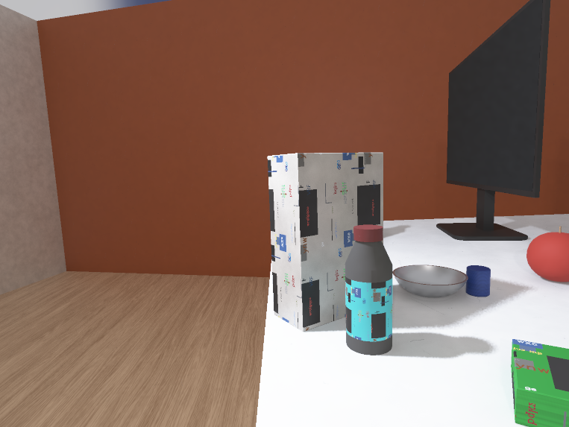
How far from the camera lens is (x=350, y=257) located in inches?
14.66

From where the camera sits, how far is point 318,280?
1.406 ft

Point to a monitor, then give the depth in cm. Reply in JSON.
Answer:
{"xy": [500, 118], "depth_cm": 81.6}

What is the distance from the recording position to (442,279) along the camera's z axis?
0.56 meters

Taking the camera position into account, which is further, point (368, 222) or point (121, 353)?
point (121, 353)

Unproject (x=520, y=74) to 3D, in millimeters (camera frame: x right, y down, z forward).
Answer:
(473, -278, 721)

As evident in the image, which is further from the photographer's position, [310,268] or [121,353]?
[121,353]

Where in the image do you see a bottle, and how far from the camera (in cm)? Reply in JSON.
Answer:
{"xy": [368, 293], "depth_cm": 35.7}

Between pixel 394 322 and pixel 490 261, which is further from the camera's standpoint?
pixel 490 261

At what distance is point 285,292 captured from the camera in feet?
1.46

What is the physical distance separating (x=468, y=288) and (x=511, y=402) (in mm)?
253

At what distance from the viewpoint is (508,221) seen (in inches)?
44.72

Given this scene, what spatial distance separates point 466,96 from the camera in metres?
1.04

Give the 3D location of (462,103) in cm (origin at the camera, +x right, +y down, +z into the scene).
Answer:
(53.4, -32.9, 107.3)

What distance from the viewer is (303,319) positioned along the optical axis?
1.378 feet

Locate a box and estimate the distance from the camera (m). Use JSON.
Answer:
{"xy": [318, 229], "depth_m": 0.422}

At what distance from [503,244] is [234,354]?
4.983ft

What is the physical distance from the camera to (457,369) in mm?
334

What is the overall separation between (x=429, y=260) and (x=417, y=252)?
7.1 cm

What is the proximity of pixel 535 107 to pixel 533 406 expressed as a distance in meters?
0.60

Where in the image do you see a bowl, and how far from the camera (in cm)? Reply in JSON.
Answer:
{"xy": [429, 278], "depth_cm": 57.1}
